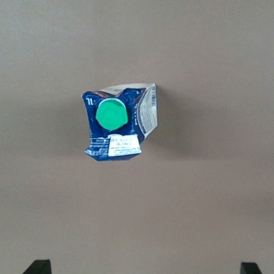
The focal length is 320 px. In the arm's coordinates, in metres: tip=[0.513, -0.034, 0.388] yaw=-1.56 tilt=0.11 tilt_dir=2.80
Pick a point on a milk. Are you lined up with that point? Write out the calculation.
Milk: pixel (118, 122)
Spot straight below the gripper: (170, 138)
Gap right in the picture ≈ -0.048 m
Gap up in the picture ≈ 0.054 m
Picture right, in the arm's axes = (cos(yaw), sin(yaw)) = (cos(-1.56), sin(-1.56)) = (0.011, -1.000)
Picture up, in the arm's axes = (-sin(yaw), cos(yaw)) = (1.000, 0.011)
Move = gap right × picture right + gap up × picture up = -0.048 × (0.011, -1.000) + 0.054 × (1.000, 0.011) = (0.053, 0.049) m
Goal = tip + move = (0.513, -0.034) + (0.053, 0.049) = (0.566, 0.015) m
Distance to move = √(0.053² + 0.049²) = 0.072 m
Lined up (within 0.02 m)? 0.072 ≥ 0.02, so no
